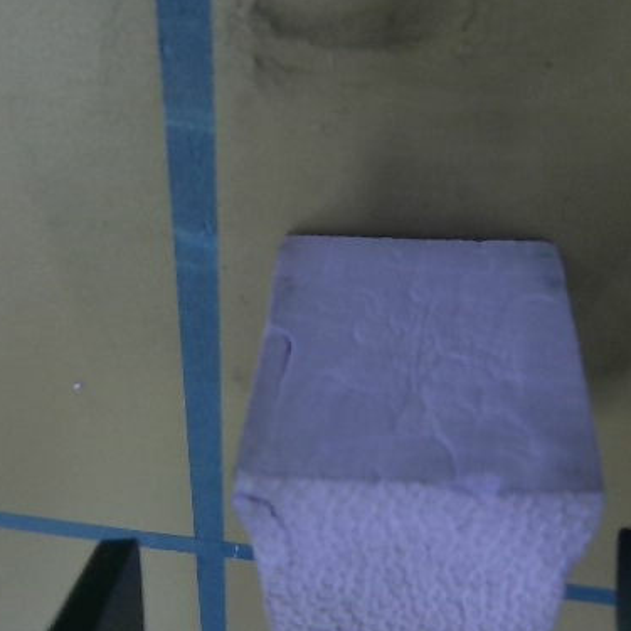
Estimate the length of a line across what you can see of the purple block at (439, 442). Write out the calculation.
Actual size ≈ 5.8 cm
Opposite edges: (242, 429), (598, 454)
Apparent size = sqrt((598 - 242)^2 + (454 - 429)^2) = 357 px
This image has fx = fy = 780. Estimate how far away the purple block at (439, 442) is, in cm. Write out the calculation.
Depth = focal length * actual size / apparent size = 780 * 5.8 / 357 = 12.7 cm
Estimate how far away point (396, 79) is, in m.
0.147
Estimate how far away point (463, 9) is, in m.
0.137
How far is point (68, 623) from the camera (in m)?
0.115
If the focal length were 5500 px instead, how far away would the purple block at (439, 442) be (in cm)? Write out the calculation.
Depth = focal length * actual size / apparent size = 5500 * 5.8 / 357 = 89.4 cm
